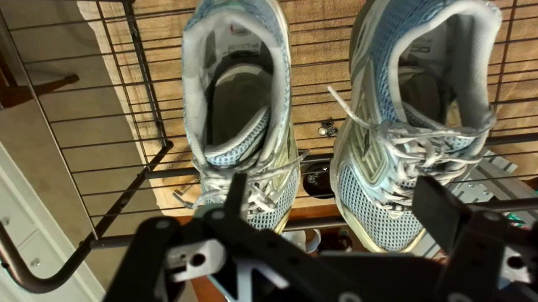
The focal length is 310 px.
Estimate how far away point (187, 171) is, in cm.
53.3
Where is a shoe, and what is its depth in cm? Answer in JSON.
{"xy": [421, 44], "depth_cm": 25.6}
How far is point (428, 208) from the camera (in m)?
0.142
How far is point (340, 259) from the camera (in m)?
0.094
